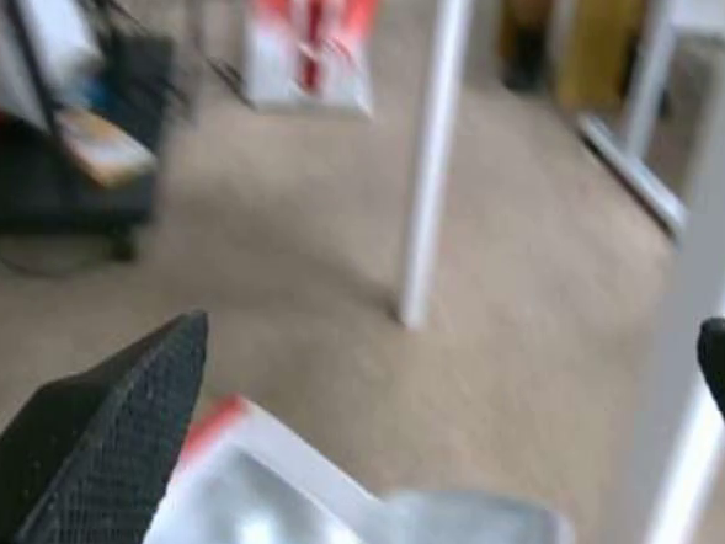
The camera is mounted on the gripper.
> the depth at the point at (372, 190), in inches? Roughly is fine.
48 in.
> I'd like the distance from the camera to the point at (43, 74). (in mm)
903 mm.
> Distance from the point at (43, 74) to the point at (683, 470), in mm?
921 mm.
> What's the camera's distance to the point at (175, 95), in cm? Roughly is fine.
138 cm.
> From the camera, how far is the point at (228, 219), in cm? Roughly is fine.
109 cm.
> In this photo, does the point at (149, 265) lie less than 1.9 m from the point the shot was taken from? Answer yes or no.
Yes.
